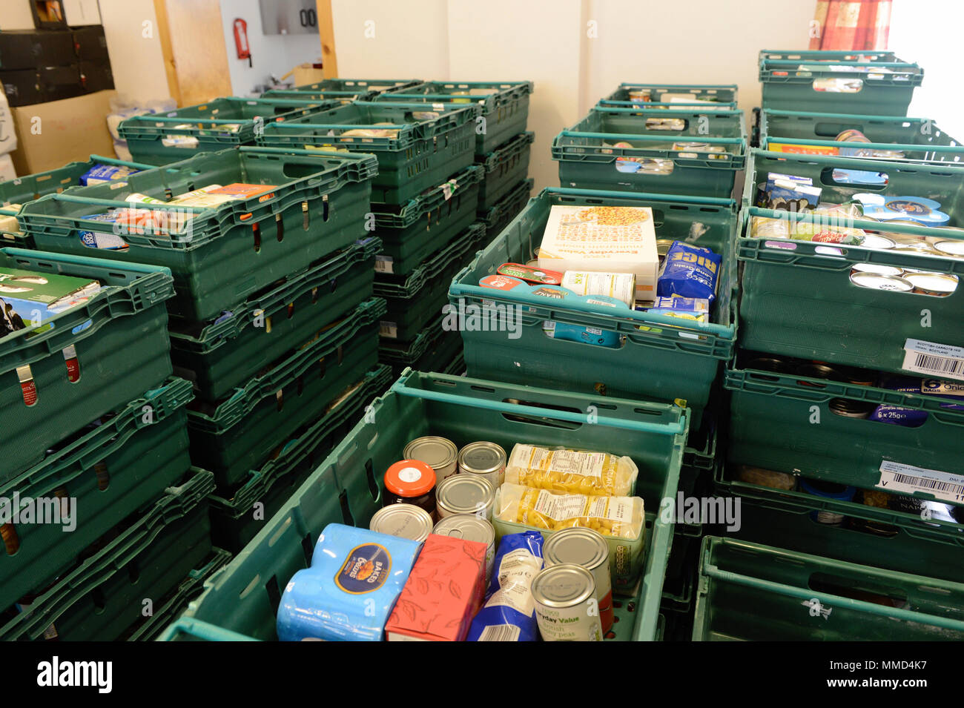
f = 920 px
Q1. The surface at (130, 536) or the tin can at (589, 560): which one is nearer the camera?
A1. The tin can at (589, 560).

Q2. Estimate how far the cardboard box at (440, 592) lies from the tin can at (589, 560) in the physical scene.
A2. 17.2 cm.

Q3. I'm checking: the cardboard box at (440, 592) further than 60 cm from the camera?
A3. Yes.

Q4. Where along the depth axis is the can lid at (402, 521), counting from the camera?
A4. 105.1 cm.

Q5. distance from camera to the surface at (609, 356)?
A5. 125.2 cm.

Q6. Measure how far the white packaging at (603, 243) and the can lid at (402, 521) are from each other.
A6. 62.2 cm.

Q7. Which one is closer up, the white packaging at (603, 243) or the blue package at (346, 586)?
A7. The blue package.

